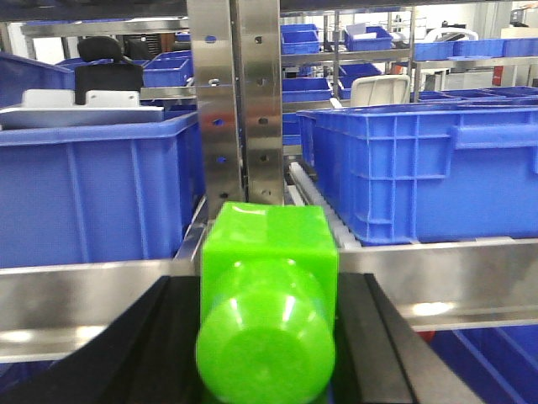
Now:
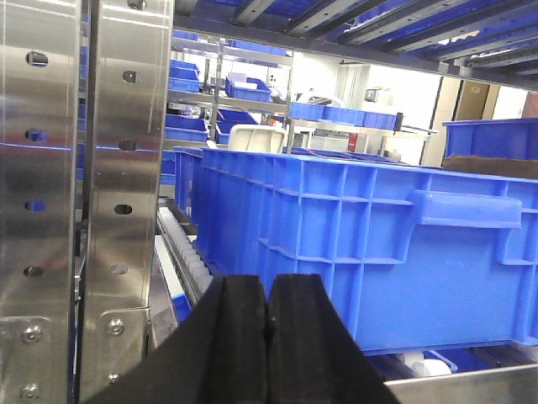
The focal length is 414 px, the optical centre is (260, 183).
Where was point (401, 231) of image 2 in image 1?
[445, 156]
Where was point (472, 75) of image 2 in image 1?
out of view
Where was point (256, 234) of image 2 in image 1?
[348, 167]
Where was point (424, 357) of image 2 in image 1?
hidden
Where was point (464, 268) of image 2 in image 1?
[503, 178]
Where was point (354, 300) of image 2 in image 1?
[412, 204]
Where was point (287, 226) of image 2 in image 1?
[363, 160]
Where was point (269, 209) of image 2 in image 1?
[354, 150]
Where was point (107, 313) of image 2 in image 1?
hidden
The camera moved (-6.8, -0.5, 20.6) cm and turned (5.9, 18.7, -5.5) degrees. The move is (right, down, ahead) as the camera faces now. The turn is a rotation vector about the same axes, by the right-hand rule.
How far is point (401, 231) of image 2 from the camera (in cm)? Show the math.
Match in image 1: (445, 156)
Lens distortion: small
With the camera's turn undone = (445, 156) rotated by (-5.9, -18.7, 5.5) degrees = (299, 210)
Disparity in x = 299 − 401 = -102 px
Pixels from centre = 299 − 260 = 39 px
Depth = (focal length × move right − pixels from centre × move ahead) ÷ disparity = (414 × (-6.8) − 39 × 20.6) ÷ (-102) = (-2815.2 − 803.4) ÷ (-102) = -3618.6 ÷ (-102) = 35.5 cm
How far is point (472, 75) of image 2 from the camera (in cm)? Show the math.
Match in image 1: out of view, so can't triangulate
Depth by eye ≈ 129.4 cm
